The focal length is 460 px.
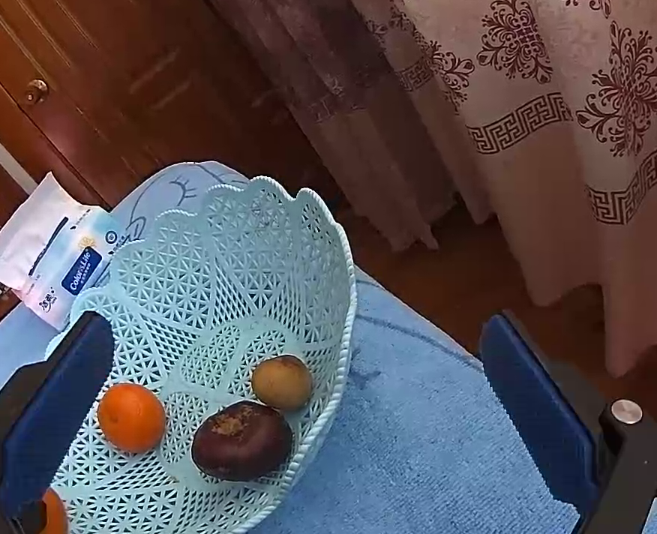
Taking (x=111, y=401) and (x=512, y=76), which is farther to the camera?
(x=512, y=76)

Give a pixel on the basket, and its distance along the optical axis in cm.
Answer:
(223, 265), 28.1 cm

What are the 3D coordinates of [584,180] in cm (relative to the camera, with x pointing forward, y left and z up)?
(43.8, -27.8, 8.2)

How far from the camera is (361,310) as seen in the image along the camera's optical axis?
237mm

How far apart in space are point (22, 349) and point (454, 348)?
0.437 m

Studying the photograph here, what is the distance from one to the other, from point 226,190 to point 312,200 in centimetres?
7.5

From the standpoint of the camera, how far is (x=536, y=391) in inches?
3.45

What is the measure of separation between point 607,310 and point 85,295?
62.8 cm

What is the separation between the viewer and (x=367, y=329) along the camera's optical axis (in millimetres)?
227

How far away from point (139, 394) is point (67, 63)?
1.217m

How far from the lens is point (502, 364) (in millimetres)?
105

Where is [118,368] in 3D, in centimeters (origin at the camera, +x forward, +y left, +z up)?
(27.4, 13.4, -7.0)

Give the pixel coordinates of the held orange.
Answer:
(49, 524)

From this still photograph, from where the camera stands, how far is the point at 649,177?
41.8 cm

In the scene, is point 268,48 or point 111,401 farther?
point 268,48

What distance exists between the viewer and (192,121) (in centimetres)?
126.0

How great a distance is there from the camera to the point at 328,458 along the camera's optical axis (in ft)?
0.620

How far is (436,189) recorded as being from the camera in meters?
1.095

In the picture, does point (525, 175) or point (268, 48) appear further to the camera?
point (268, 48)
